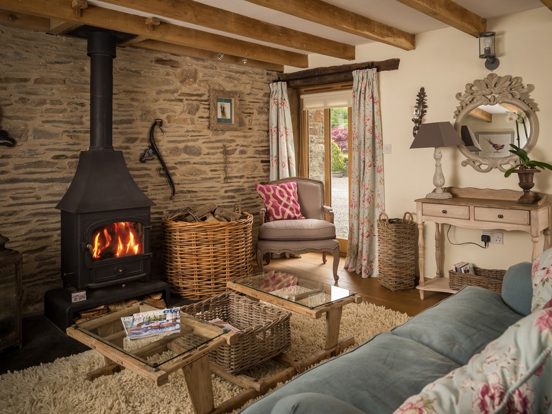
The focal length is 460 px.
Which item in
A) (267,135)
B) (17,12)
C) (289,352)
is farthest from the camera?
(267,135)

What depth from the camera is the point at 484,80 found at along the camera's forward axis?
4.05 meters

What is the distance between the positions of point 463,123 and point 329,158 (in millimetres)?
1913

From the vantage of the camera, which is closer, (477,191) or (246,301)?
(246,301)

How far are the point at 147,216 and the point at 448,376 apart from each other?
122 inches

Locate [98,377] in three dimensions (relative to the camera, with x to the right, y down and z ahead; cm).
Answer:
(-102, 98, 271)

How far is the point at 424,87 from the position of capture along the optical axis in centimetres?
446

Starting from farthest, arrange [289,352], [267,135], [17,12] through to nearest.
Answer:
[267,135] → [17,12] → [289,352]

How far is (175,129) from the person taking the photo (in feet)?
15.6

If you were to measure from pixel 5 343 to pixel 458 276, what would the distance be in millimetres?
3444

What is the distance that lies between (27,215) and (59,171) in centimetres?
44

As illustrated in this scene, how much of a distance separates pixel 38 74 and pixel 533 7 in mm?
4043

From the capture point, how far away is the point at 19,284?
10.4 ft

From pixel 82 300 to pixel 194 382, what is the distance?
162cm

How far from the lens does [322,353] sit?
9.38 feet

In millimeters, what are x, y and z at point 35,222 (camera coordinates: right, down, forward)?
(-1963, 124, 3825)

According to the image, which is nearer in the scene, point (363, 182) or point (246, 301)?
point (246, 301)

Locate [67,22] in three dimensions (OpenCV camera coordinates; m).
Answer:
(-1.55, -1.37, 3.48)

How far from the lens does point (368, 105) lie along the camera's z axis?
475 cm

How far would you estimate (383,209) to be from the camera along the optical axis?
474 centimetres

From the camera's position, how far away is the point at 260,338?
2764 millimetres

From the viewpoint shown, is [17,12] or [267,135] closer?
[17,12]

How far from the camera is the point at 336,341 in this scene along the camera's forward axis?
9.66ft
